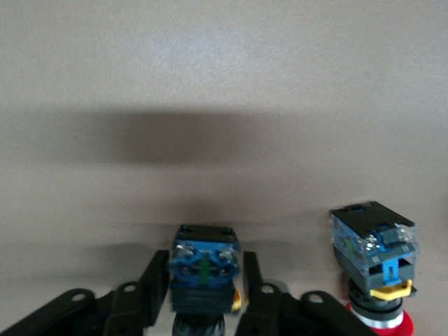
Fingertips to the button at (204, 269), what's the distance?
Approximately 0.028 meters
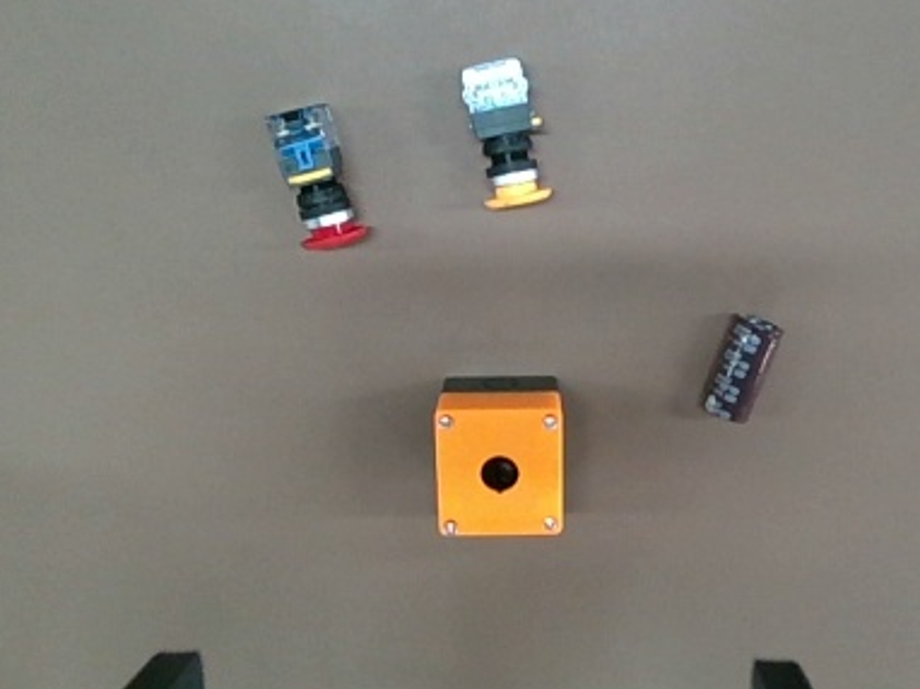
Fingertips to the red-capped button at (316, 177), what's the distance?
Approximately 0.398 meters
